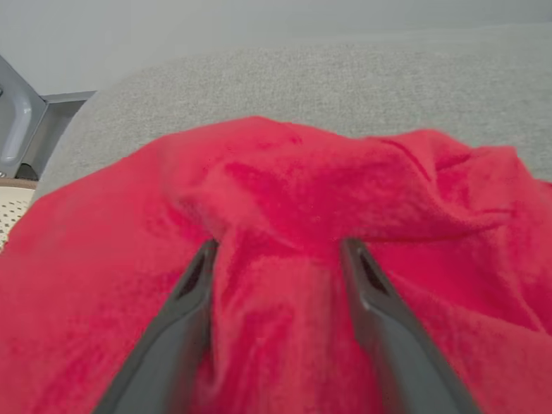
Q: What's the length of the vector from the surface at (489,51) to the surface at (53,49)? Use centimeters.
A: That's roughly 64.8 cm.
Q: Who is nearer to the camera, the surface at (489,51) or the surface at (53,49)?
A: It looks like the surface at (489,51) is nearer.
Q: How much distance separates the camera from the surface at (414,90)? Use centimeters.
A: Looks like 20.3 cm.
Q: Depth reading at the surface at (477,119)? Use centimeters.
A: Around 18.3 cm.
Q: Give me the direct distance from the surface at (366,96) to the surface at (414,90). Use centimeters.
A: ~2.8 cm
